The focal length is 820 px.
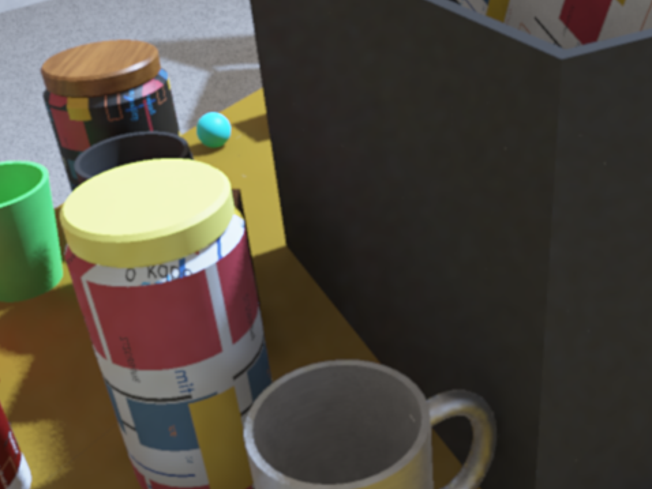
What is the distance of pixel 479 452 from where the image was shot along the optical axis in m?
0.339

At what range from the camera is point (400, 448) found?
333 millimetres

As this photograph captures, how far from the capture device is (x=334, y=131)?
0.425 meters

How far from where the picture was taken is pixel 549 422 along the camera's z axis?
12.15 inches

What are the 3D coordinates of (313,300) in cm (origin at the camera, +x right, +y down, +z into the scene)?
(-0.8, 3.6, 52.5)

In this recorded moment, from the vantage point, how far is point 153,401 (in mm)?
346

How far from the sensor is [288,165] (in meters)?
0.522

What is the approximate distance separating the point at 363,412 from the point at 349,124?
145 millimetres

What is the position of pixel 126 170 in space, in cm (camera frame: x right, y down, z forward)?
(-8.6, -3.2, 35.6)

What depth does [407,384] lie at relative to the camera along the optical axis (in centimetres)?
30.8

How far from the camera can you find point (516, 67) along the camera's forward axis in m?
0.255

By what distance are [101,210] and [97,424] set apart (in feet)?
0.546

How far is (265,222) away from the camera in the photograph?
61.8 cm

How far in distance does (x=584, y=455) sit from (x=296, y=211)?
0.265m

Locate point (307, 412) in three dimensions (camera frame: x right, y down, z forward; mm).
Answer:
(-7, 68, 331)
